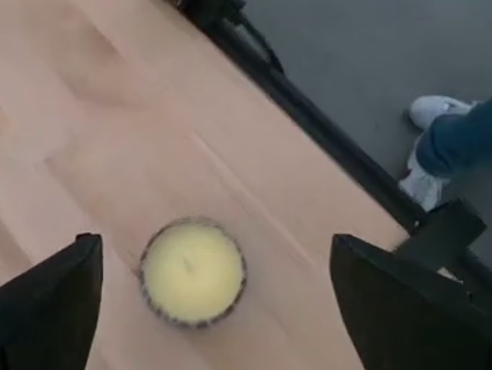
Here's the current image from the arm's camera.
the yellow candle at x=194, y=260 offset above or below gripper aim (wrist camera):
down 7.3 centimetres
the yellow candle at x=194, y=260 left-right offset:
left 0.3 centimetres
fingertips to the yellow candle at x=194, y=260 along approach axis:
12.5 centimetres
